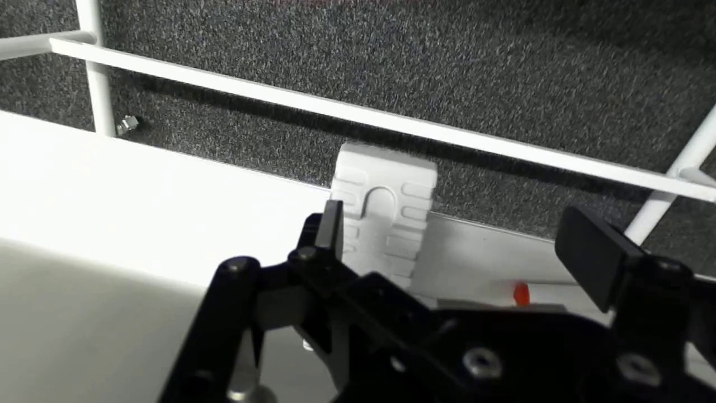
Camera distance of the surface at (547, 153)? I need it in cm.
68.8
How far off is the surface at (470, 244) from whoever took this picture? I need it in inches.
11.1
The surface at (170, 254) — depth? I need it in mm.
320
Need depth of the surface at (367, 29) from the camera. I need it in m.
0.835
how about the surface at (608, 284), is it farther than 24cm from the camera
No.
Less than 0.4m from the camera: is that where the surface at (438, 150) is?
No.
